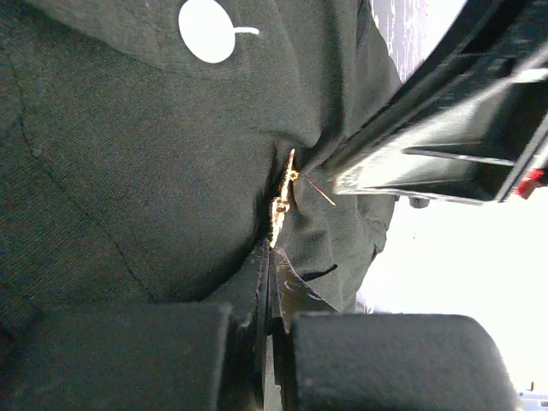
- If I pad the canvas so the clothing ends up centred, which side needs the extra padding, left or right? Format: JSON
- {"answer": "left"}
- If someone viewed this photo upside down, would the clothing look higher than the white button located at (206,26) to them? Format: JSON
- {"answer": "yes"}
- Cutting away the image from the top down, is the white button located at (206,26) gone before the clothing? Format: JSON
- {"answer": "yes"}
- Suppose the arm on whichever side of the frame is closer handles the clothing. Is that the right-side arm? Format: JSON
- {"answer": "no"}
